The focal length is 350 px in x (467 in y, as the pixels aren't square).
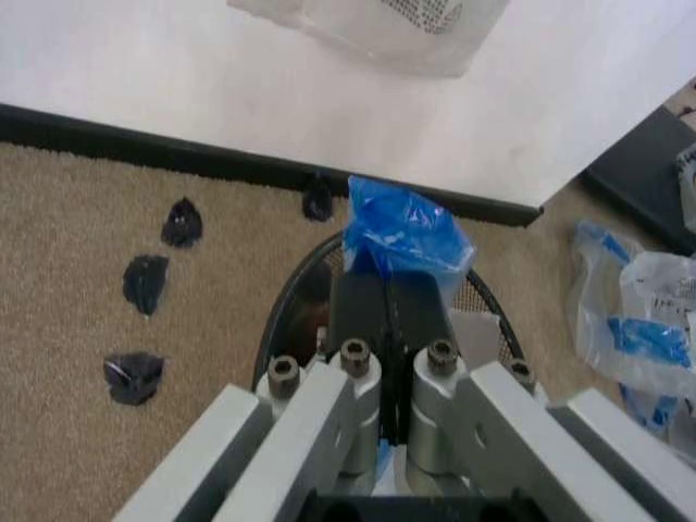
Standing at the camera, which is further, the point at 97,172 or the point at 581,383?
the point at 581,383

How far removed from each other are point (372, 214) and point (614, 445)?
0.082 m

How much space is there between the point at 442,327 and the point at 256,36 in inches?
14.32

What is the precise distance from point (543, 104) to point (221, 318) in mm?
511

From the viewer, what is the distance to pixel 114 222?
1.508ft

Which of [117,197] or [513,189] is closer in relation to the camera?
[117,197]

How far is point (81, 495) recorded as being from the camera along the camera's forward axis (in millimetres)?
369

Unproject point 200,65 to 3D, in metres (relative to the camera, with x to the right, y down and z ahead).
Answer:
(-0.164, -0.168, 0.400)

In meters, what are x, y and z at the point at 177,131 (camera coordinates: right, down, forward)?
(-0.222, -0.132, 0.466)

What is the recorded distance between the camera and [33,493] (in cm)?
35.6

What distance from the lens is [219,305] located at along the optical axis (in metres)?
0.481

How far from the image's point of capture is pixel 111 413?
39.9cm

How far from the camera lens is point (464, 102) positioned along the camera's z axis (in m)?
0.489

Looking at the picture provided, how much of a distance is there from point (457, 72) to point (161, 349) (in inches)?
17.83

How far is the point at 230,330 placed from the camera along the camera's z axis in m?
0.477

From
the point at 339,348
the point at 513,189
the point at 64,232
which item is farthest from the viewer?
the point at 513,189

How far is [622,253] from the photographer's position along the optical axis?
739mm

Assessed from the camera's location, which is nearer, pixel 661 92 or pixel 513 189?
pixel 661 92

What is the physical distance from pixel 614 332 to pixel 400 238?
0.771 meters

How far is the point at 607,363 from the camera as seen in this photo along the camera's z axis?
27.19 inches

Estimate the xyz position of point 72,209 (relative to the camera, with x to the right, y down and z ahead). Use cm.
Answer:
(-34.7, -5.2, 44.5)

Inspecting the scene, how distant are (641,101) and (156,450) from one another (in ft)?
2.525

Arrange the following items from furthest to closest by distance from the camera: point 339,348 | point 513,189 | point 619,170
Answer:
point 619,170, point 513,189, point 339,348
